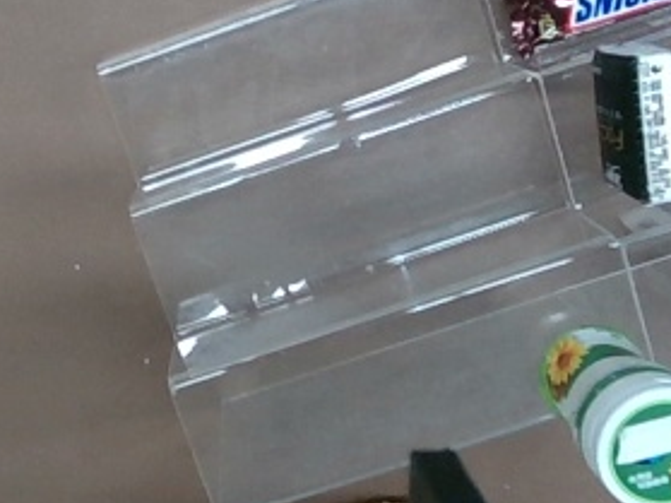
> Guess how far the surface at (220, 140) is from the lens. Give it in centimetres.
58 centimetres from the camera.
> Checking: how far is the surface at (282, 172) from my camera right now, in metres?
0.59 metres.
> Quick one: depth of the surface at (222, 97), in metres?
Maybe 0.58 metres.
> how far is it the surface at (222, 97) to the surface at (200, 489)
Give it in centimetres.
approx 26 centimetres
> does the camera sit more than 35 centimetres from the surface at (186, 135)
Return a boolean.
True
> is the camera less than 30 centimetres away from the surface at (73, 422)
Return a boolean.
False
